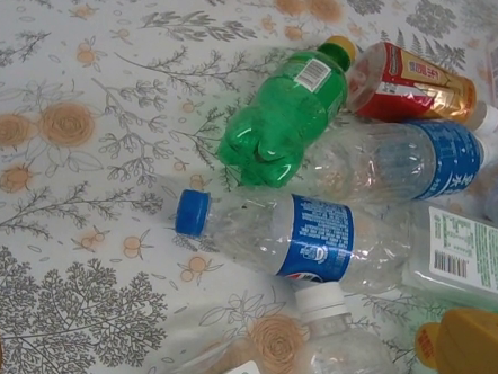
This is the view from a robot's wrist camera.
> Which horizontal direction does the blue cap at (194, 203) take toward the green bottle in this image, right or left?
right
> Someone wants to drag the white cap at (319, 301) to the blue cap at (194, 203). Do they drag it right or left in the picture?
left
> With the blue cap at (194, 203) as the goal, is the required motion of the blue label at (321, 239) to the left or to the right in the image?
left
> Compared to the white cap at (319, 301), which way vertically is the green bottle in the image, down or up?
up
